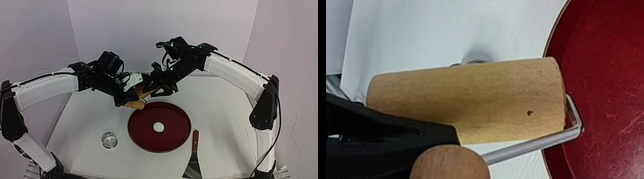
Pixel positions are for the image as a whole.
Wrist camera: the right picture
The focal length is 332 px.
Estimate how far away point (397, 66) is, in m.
0.511
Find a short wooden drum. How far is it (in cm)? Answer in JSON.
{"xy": [468, 103], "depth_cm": 15.2}
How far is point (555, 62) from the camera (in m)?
0.155
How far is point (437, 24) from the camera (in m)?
0.433
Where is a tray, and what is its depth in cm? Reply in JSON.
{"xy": [608, 54], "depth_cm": 27.4}
